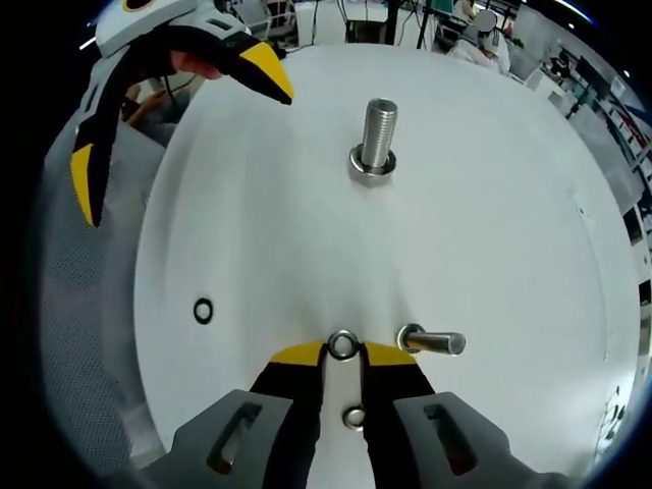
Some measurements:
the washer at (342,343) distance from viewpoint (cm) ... 12.2
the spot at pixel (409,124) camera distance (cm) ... 19.1
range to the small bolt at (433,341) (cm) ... 8.1
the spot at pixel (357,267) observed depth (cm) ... 13.9
